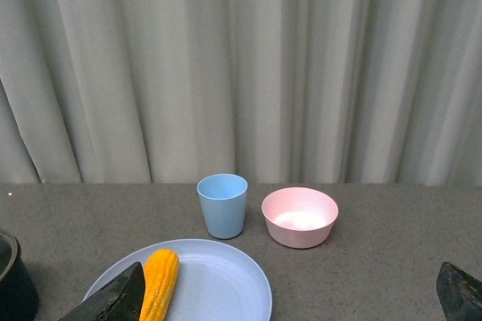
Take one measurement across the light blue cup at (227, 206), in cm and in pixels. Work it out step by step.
Actual size ≈ 6.6 cm
Opposite edges: (201, 206), (245, 206)
Apparent size = 245 - 201 = 44 px
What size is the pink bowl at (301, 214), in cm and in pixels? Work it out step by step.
Actual size ≈ 11.2 cm
Opposite edges: (265, 218), (336, 218)
Apparent size = 336 - 265 = 71 px
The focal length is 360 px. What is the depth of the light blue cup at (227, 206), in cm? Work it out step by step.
Depth = focal length · actual size / apparent size = 360 · 6.6 / 44 = 54.0 cm
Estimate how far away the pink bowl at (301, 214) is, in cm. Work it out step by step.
Depth = focal length · actual size / apparent size = 360 · 11.2 / 71 = 56.8 cm
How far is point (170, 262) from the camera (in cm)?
45.5
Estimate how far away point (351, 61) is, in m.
0.60
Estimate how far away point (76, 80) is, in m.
0.62
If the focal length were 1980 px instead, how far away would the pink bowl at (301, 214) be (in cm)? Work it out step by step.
Depth = focal length · actual size / apparent size = 1980 · 11.2 / 71 = 312.3 cm
